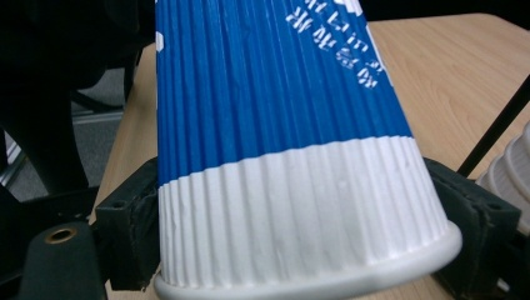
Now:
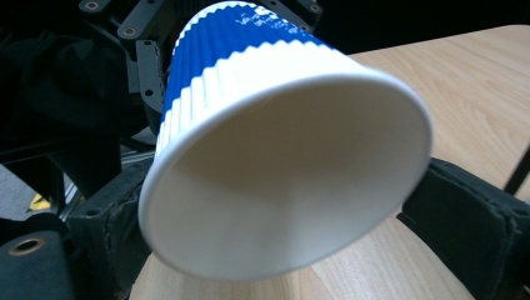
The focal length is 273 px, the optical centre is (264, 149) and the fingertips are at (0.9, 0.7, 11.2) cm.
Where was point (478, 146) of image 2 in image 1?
[439, 127]
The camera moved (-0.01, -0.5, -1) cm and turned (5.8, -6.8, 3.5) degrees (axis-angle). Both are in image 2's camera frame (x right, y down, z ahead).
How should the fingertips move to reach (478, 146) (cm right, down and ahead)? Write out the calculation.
Match in image 1: (439, 127)
Lens distortion: small
Without the rotation = (439, 127) rotated by (-5.8, 6.8, -3.5) degrees = (487, 141)
Disparity in x = 487 - 478 = 9 px, too small to triangulate
Depth: about 26.1 cm
Right of the camera: about 20.7 cm
Down from the camera: about -0.3 cm
Offset = (right, down, depth) - fingertips = (20.7, -0.3, 26.1) - (0.9, 0.7, 11.2) = (19.8, -1.0, 14.9) cm
Would the fingertips close on that exact spot? no
